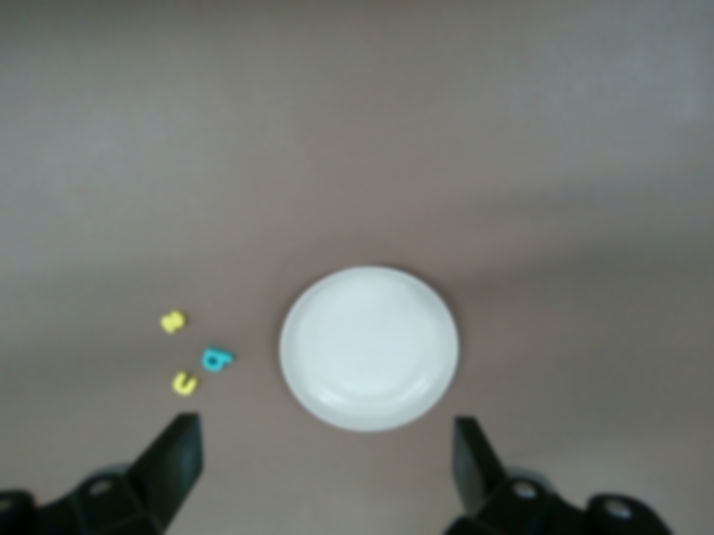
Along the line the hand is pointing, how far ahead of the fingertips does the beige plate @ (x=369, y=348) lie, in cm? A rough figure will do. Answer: 33 cm
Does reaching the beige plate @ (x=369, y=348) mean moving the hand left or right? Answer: right
